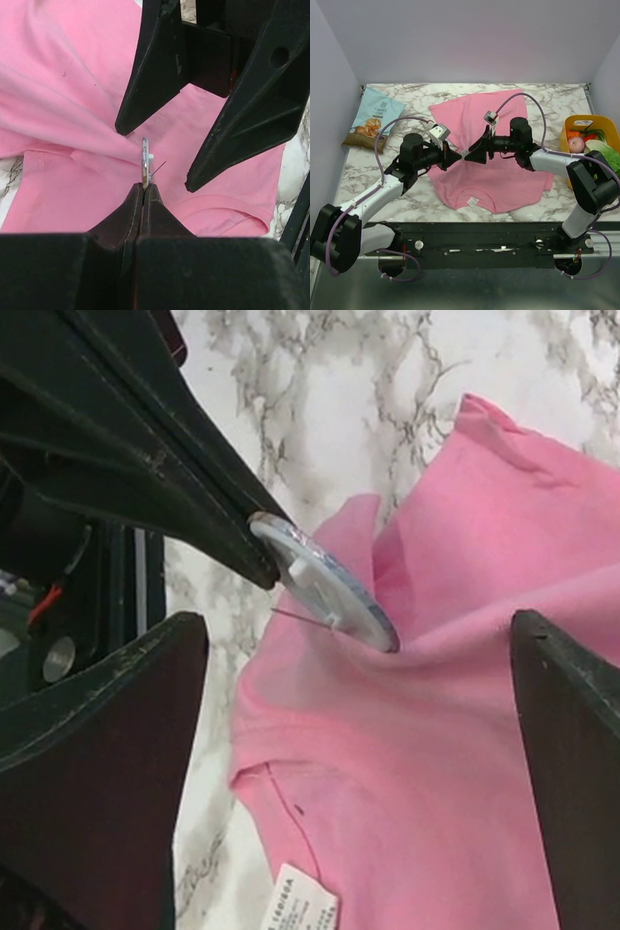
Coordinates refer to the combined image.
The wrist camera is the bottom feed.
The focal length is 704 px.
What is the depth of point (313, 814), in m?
0.30
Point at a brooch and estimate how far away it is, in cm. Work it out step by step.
Location: (325, 586)
Endpoints: (253, 516), (388, 652)
Apparent span = √((388 − 253)² + (652 − 516)²) = 192 px
Real span ≈ 4.1 cm
Distance from the camera = focal length × real span / apparent span = 704 × 4.1 / 192 = 15.0 cm
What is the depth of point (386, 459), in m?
0.37
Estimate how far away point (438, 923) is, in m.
0.25
